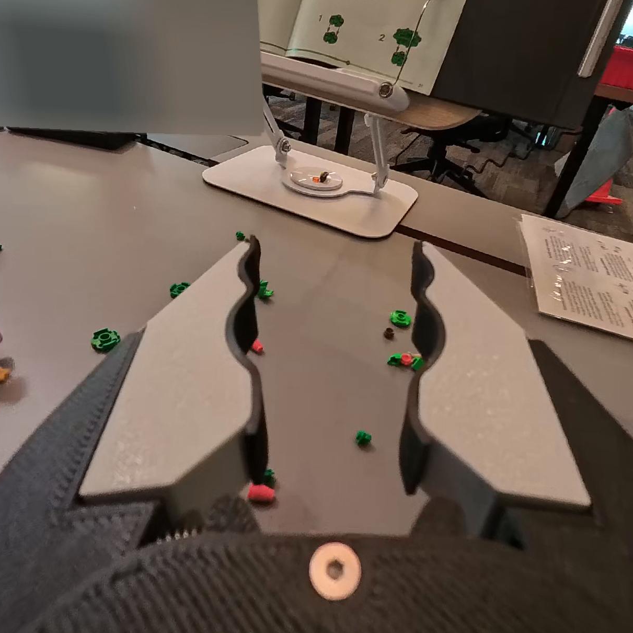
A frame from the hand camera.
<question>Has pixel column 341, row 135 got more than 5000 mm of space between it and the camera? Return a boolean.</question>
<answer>False</answer>
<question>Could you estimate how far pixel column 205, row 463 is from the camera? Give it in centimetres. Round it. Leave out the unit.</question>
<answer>7</answer>
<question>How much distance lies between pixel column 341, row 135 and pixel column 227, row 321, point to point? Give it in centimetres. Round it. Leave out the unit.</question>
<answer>213</answer>
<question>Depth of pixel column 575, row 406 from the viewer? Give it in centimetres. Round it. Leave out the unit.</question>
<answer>7</answer>
